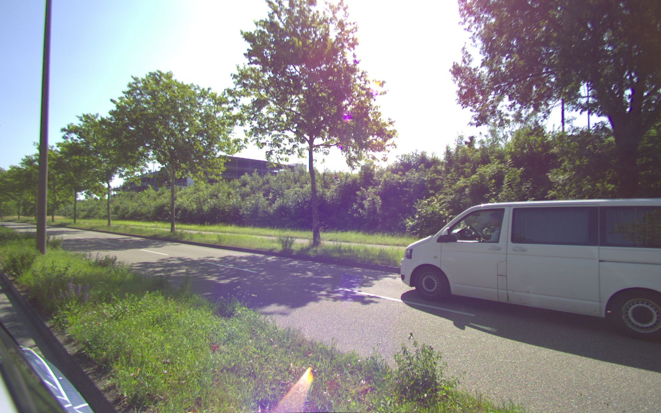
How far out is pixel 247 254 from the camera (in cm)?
1427

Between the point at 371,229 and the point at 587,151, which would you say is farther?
the point at 371,229

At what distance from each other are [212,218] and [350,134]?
3214cm

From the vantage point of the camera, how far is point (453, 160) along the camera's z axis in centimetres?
2874

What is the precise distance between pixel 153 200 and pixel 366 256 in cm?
6292

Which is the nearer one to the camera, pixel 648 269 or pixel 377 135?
pixel 648 269

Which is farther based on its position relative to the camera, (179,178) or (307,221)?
(307,221)

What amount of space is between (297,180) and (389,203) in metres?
14.9

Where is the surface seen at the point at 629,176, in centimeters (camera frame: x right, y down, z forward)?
(1277, -118, 1441)

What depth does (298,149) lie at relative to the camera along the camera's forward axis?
18331 millimetres

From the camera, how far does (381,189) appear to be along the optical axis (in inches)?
1128

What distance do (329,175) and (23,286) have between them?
98.9ft

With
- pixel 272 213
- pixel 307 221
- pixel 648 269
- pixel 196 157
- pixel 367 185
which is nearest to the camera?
pixel 648 269

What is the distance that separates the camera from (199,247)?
17.1 m

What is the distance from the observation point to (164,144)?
2446 centimetres

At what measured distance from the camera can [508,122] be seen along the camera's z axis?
17.3 meters

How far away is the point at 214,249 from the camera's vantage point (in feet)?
54.4

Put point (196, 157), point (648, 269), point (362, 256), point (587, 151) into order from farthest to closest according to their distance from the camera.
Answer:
point (196, 157) > point (587, 151) > point (362, 256) > point (648, 269)

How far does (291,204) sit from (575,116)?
2133 cm

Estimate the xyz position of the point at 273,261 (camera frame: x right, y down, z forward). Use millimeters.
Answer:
(-1797, 1909, 11995)

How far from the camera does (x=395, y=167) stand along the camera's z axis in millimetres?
31228

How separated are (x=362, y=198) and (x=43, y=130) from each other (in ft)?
70.8

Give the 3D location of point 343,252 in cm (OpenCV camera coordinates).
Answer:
(71, 174, 1315)
